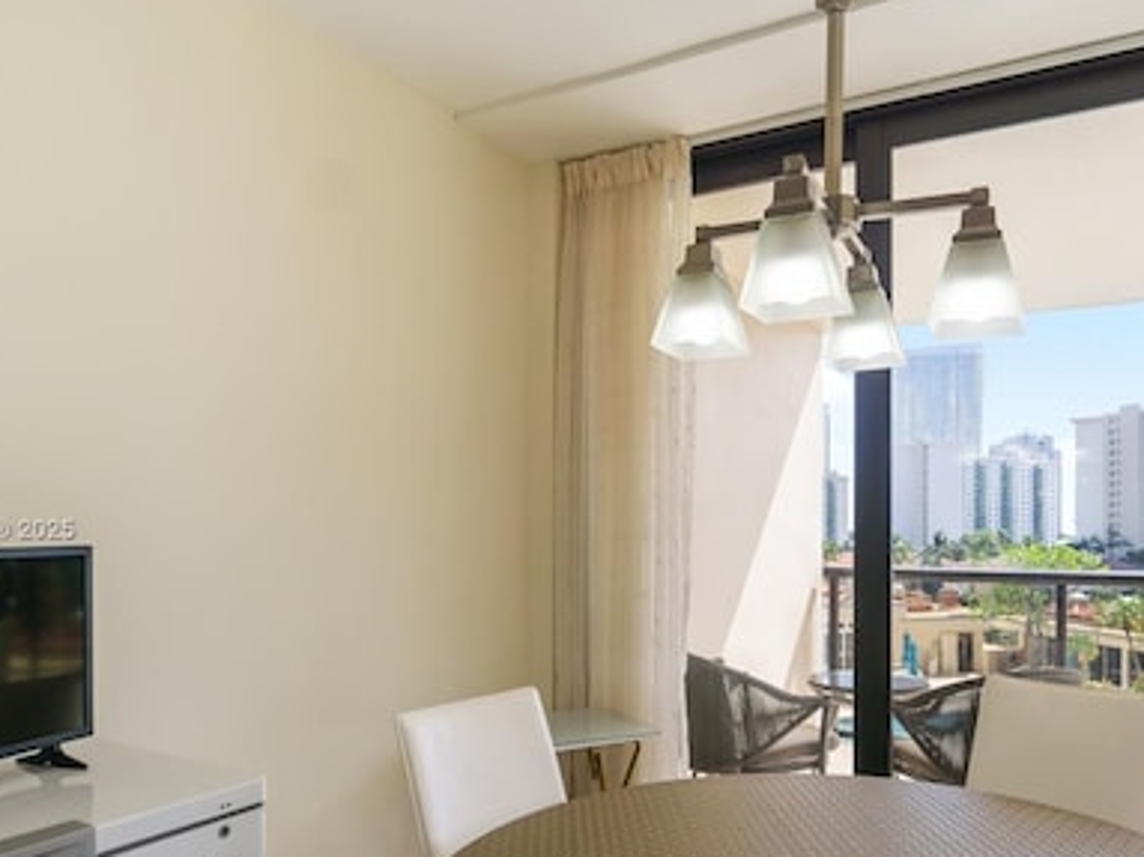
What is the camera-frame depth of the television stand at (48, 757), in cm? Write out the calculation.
Edges: (17, 761), (88, 765)
Physical span parallel to the image plane: about 13.6 cm
Span in the image = sqrt((88 - 17)^2 + (765 - 761)^2) = 71 px
Focal length: about 880 px
Depth = focal length * physical span / span in the image = 880 * 13.6 / 71 = 168.6 cm
